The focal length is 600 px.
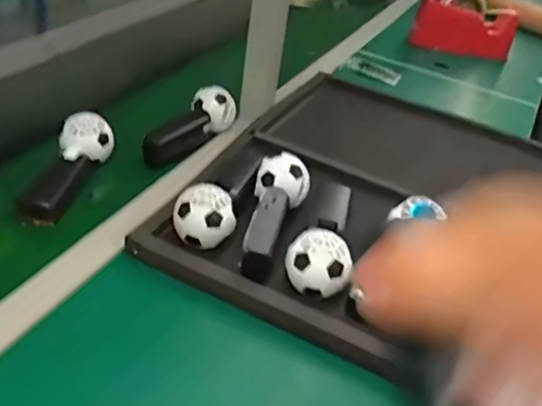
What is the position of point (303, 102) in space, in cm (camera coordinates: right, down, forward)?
(5.9, -18.4, 110.9)

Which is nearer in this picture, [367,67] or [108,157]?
[108,157]

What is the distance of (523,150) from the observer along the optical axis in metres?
0.91

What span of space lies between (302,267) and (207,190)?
0.413 ft

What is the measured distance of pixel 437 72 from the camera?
1.20 meters

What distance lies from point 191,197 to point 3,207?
235 millimetres

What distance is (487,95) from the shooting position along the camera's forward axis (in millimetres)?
1198

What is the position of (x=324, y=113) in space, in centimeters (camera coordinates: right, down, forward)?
(9.6, -16.0, 108.6)

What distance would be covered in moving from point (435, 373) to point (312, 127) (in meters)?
0.96

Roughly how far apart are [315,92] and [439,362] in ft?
3.02

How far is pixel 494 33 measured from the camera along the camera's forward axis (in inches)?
53.61

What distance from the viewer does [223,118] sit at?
0.84 metres

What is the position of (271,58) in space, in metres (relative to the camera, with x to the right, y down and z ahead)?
(0.001, -0.198, 0.828)

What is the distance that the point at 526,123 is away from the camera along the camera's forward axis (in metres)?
1.18

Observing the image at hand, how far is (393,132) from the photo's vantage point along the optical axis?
3.339 ft

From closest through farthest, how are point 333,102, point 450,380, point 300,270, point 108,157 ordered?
point 450,380
point 300,270
point 108,157
point 333,102

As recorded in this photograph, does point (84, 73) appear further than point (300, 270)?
Yes

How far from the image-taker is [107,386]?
61.7 centimetres

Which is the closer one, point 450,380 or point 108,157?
point 450,380

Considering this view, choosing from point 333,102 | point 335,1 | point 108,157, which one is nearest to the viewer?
point 108,157

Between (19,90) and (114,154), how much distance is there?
2.813 feet

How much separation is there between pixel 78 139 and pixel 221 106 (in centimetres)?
20.6

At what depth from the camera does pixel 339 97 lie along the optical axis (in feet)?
3.40
